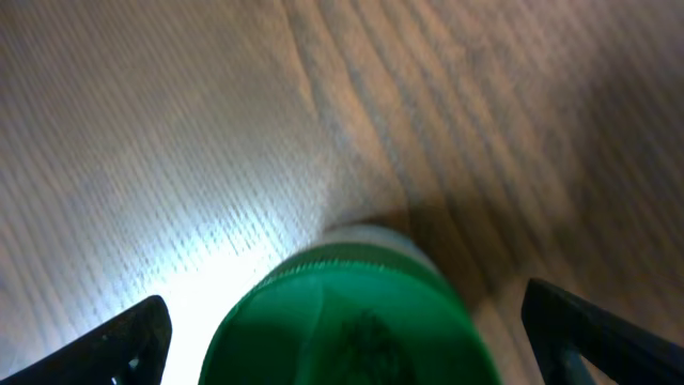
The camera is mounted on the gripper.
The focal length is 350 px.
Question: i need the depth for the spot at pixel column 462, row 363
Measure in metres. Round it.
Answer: 0.07 metres

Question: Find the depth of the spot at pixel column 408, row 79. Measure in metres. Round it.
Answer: 0.15 metres

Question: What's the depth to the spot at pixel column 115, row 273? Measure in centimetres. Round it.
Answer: 17 centimetres

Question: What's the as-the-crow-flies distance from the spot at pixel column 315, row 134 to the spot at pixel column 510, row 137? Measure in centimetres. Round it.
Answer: 8 centimetres

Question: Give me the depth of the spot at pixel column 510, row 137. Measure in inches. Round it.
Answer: 6 inches

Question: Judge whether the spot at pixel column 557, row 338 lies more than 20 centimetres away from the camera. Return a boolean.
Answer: false

